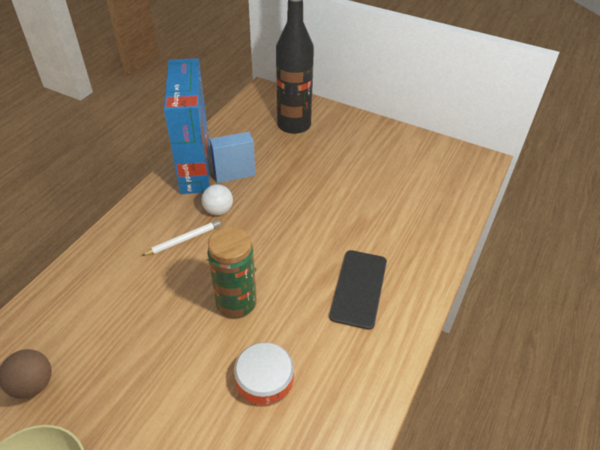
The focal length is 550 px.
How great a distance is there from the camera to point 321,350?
83.6 cm

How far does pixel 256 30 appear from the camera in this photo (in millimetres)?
1271

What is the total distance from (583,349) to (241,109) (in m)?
1.213

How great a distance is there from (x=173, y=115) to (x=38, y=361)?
1.439 ft

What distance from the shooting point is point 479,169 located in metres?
1.132

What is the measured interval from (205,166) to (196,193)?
0.235ft

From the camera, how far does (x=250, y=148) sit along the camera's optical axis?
1054mm

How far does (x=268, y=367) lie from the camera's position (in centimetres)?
77.6

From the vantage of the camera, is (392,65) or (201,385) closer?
(201,385)

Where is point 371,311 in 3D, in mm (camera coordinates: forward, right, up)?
(876, 114, -138)

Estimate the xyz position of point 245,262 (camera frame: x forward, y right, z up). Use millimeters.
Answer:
(784, -77, -53)

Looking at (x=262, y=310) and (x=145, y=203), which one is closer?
(x=262, y=310)

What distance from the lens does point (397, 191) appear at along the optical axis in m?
1.082

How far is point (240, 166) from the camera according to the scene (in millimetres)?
1077

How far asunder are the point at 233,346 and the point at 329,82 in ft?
2.266

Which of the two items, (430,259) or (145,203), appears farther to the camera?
(145,203)

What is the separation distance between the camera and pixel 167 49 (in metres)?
2.777
